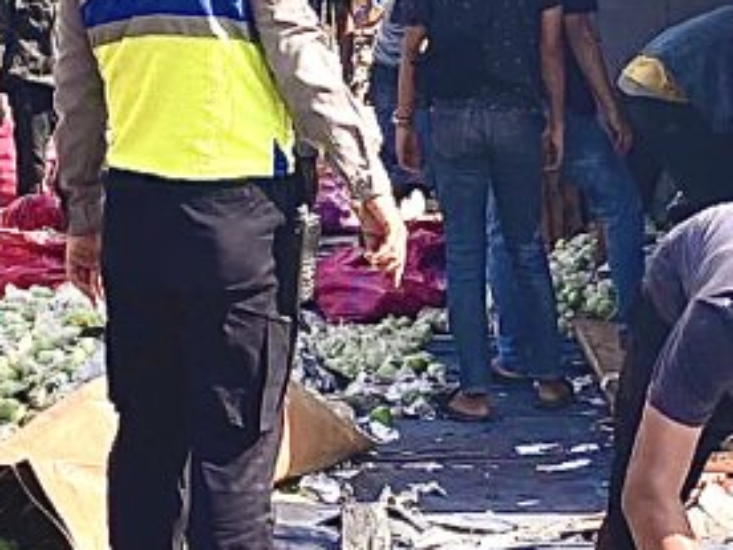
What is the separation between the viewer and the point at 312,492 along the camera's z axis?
6670mm

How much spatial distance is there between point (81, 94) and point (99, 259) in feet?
1.23

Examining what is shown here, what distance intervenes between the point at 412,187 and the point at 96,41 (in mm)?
4449

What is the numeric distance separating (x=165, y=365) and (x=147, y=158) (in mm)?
447

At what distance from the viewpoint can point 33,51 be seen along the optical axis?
436 inches

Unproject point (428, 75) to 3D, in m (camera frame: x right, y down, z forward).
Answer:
(0.22, -0.69, 7.65)

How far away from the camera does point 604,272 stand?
29.8 ft

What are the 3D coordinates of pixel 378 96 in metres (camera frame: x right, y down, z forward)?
(0.05, -0.76, 9.44)

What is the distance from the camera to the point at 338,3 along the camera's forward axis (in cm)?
1053

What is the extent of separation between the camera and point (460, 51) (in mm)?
7540

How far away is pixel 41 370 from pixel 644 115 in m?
2.88

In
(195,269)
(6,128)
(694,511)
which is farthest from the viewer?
(6,128)

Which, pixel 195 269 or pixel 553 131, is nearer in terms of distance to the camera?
pixel 195 269

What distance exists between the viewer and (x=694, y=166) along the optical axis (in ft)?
28.3

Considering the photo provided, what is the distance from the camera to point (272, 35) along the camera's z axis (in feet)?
15.3

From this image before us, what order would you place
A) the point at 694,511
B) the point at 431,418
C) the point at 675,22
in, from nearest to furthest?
the point at 694,511
the point at 431,418
the point at 675,22

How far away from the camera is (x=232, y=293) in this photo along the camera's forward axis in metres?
4.62

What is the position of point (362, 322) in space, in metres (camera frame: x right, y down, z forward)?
(-0.02, 0.19, 8.89)

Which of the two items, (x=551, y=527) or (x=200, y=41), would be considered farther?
(x=551, y=527)

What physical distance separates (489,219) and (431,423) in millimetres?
1211

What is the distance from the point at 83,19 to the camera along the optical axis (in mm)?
4881

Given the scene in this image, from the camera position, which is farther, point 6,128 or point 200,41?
point 6,128

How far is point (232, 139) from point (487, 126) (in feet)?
9.77
